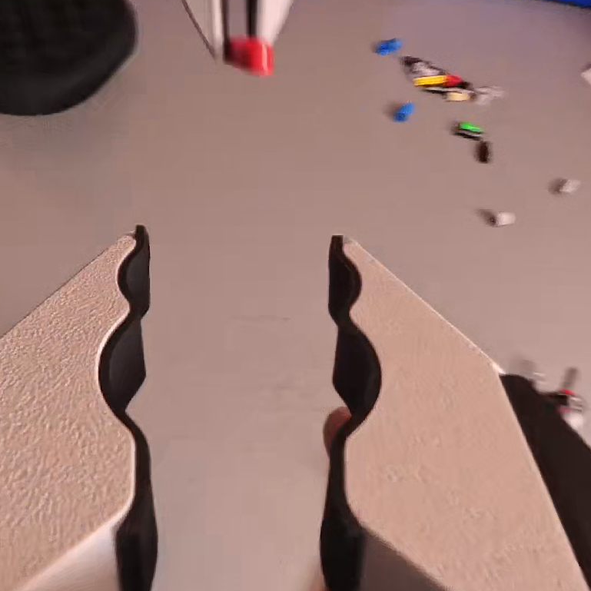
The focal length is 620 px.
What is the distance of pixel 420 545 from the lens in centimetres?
6.9

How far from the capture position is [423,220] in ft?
1.101

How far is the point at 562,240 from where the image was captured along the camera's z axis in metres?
0.354

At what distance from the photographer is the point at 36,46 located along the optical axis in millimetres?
310

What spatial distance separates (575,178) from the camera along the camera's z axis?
15.38 inches

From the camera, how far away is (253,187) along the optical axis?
0.317 meters

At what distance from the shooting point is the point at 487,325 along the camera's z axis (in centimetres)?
30.3

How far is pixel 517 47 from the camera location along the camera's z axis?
471 mm

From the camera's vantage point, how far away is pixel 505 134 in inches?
15.77
